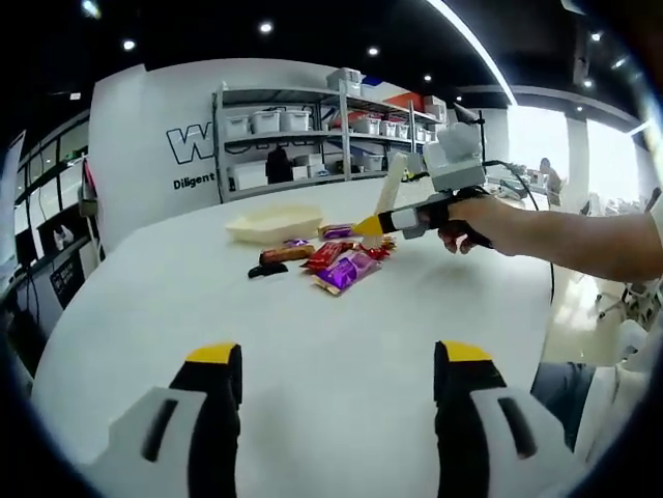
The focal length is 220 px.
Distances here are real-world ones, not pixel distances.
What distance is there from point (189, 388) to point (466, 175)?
27.1 centimetres

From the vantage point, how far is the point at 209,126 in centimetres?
197.5

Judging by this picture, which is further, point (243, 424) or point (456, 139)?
point (456, 139)

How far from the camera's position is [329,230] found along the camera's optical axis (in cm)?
39.0

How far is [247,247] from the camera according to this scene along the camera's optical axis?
1.268ft

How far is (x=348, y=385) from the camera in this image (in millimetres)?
130

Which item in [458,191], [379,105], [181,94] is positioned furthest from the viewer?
[379,105]

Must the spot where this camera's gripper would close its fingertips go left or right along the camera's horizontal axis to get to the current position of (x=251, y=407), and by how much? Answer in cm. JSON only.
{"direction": "left", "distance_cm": 5.5}

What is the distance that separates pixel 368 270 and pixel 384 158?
3222 mm

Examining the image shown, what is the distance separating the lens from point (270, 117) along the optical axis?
186.3 centimetres

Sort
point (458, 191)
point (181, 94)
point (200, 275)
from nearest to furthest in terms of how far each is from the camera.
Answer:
point (458, 191) → point (200, 275) → point (181, 94)

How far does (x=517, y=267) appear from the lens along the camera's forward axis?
0.812 ft

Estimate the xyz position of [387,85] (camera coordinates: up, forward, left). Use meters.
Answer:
(3.217, 3.335, -1.022)

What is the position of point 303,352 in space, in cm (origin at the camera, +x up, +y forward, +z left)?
(-8.3, 16.2, 2.7)

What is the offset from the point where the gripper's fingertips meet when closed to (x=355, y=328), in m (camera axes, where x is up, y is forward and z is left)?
(-0.020, 0.061, -0.020)

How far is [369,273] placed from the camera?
273mm

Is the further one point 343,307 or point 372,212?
point 372,212

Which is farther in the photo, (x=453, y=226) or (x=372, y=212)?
(x=372, y=212)

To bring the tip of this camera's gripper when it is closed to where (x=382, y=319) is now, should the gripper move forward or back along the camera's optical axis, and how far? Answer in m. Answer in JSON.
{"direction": "forward", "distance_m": 0.070}

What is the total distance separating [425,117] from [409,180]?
3.24m

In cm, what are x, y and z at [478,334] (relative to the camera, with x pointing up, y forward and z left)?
(-7.6, 15.5, -12.7)

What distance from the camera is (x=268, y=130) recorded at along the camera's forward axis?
1.92 m

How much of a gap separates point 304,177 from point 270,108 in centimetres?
98.5

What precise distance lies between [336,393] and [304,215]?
1.418 feet

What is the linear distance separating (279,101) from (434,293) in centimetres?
296.8

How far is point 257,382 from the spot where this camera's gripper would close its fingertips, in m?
0.07

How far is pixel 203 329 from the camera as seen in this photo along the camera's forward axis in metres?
0.18
